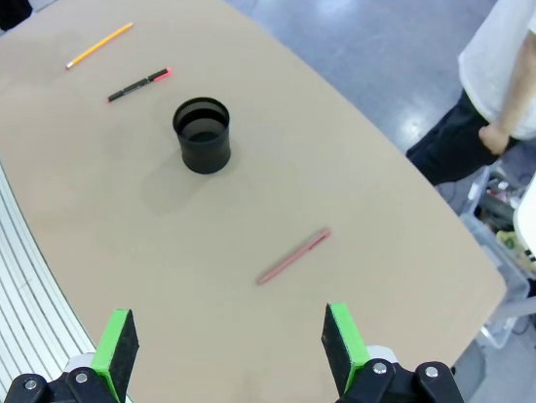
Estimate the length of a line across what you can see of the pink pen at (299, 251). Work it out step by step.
True size ≈ 13.9 cm
Edges: (257, 283), (329, 229)
Apparent size = sqrt((329 - 257)^2 + (283 - 229)^2) = 90 px
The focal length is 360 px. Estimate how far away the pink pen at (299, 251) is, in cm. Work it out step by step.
Depth = focal length * true size / apparent size = 360 * 13.9 / 90 = 55.6 cm
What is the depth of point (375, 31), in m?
1.945
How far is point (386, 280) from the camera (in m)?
0.509
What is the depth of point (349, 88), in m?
1.778
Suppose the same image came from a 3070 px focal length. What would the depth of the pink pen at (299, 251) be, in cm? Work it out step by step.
Depth = focal length * true size / apparent size = 3070 * 13.9 / 90 = 474.1 cm
